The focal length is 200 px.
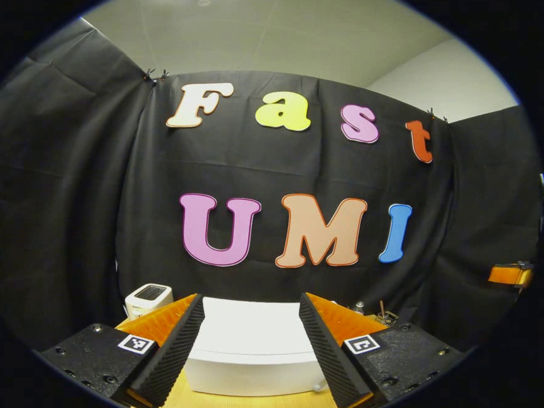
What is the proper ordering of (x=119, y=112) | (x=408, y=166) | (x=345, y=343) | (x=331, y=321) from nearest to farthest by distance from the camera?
(x=345, y=343) < (x=331, y=321) < (x=119, y=112) < (x=408, y=166)

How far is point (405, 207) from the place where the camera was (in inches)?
28.51

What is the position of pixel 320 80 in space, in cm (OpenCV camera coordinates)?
(26.3, -70.2, 79.1)

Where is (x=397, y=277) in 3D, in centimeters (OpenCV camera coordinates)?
(59.7, 37.8, 72.5)

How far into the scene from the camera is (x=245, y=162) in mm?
697

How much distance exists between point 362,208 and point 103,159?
102.3 cm

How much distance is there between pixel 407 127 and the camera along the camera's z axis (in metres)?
0.76

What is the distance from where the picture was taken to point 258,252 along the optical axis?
0.67m

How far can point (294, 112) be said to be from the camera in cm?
75.0

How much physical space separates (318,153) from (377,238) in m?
0.45

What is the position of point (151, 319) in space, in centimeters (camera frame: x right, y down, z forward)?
(-7.2, 8.1, 8.5)

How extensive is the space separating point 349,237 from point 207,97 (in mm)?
908

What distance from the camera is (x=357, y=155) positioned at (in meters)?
0.73

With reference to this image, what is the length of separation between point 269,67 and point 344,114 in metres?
0.83

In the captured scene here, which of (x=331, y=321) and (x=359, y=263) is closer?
(x=331, y=321)

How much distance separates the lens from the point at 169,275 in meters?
0.67

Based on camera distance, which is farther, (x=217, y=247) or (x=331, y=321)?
(x=217, y=247)

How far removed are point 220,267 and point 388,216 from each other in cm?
70.5

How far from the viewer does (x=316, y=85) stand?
2.557ft

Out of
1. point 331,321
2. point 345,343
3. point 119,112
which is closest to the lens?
point 345,343

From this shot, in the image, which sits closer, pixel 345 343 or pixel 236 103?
pixel 345 343

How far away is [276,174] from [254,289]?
0.48 metres

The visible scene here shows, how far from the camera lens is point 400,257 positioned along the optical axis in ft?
2.38
